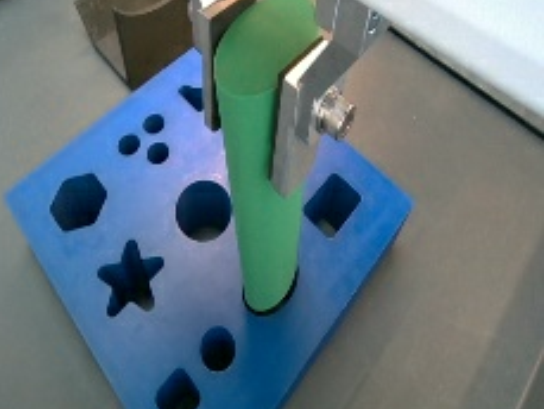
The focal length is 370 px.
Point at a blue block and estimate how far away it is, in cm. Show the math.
Pixel: (148, 274)
Opposite edges: (36, 169), (312, 359)
Size in the image = sqrt((312 - 36)**2 + (359 - 169)**2) = 335 px
Actual size ~ 24.2 cm
Depth = focal length * actual size / size in the image = 370 * 24.2 / 335 = 26.7 cm
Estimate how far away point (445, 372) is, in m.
0.286
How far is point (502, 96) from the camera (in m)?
0.416
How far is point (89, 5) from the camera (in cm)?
43.7
